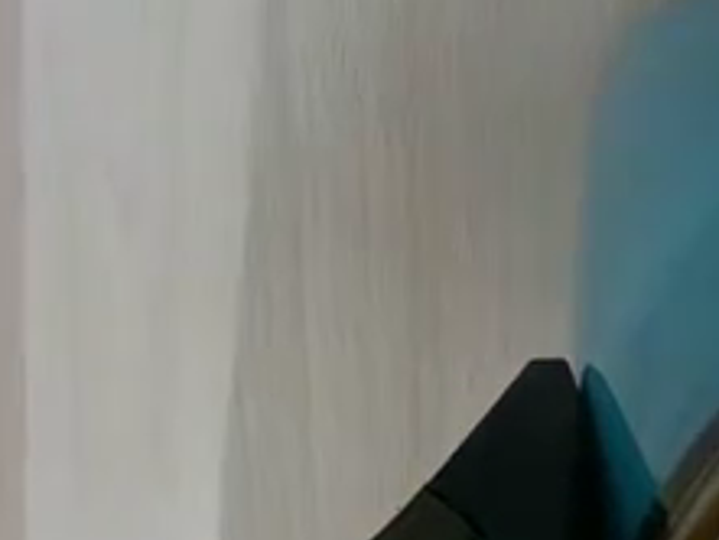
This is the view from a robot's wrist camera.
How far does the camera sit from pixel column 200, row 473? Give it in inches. About 13.8 in.
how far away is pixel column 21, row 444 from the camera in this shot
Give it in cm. About 35.0 cm.
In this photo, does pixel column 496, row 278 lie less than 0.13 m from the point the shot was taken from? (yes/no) No.
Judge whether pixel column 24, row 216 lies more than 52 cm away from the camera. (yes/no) No.
